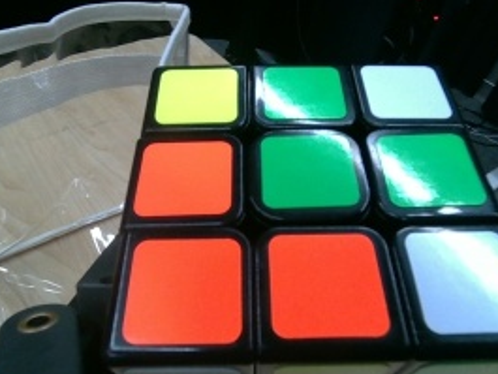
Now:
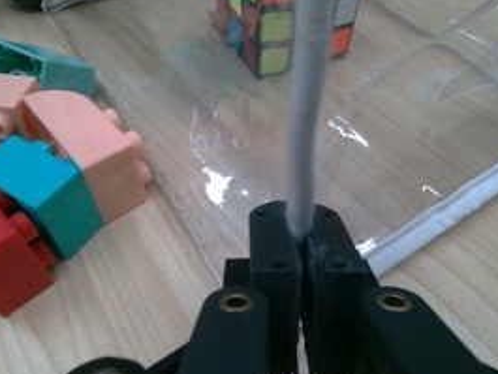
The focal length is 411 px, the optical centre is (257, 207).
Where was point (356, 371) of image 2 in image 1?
on the gripper
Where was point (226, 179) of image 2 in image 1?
out of view
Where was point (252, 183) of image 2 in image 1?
out of view
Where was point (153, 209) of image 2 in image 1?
out of view
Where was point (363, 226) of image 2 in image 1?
out of view
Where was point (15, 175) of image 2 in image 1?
out of view
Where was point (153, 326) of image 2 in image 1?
out of view
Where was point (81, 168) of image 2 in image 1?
out of view
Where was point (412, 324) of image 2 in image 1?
on the gripper
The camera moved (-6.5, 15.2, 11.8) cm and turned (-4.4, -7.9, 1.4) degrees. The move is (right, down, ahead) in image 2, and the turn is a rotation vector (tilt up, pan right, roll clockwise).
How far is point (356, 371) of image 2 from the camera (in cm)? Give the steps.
Match in image 1: it moves with the camera, so can't triangulate
Depth by eye ≈ 7.6 cm
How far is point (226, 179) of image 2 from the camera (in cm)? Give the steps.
Match in image 1: out of view, so can't triangulate
Depth by eye ≈ 17.4 cm
